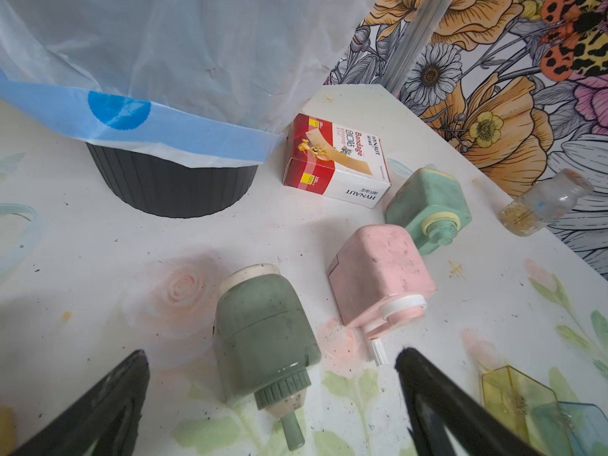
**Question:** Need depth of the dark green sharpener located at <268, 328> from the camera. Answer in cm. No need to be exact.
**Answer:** Around 15 centimetres

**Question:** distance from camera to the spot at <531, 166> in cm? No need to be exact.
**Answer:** Around 52 centimetres

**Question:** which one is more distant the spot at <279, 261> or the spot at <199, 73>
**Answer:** The spot at <279, 261>

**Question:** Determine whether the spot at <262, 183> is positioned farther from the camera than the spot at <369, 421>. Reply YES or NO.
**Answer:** YES

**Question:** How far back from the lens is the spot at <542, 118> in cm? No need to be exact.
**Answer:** Around 49 centimetres

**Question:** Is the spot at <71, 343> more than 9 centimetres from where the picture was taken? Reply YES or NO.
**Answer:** YES

